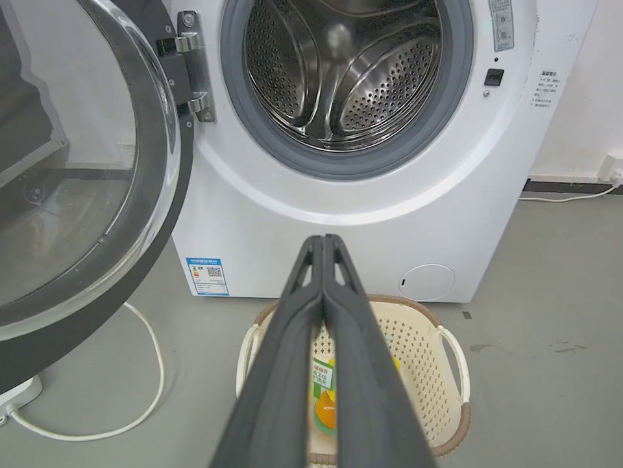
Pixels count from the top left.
### I need to know if the white washing machine seen at <334, 214> is closer than 100 centimeters to the camera.
A) Yes
B) No
A

### What is the depth value of pixel <103, 426>?
A) 105 centimeters
B) 26 centimeters
C) 212 centimeters
D) 52 centimeters
D

### Any idea how far pixel <103, 426> is from the white washing machine seen at <334, 214>?
A) 51 centimeters
B) 22 centimeters
C) 15 centimeters
D) 34 centimeters
A

### Could you check if pixel <588, 260> is closer to the camera than 40 centimeters?
A) Yes
B) No
B

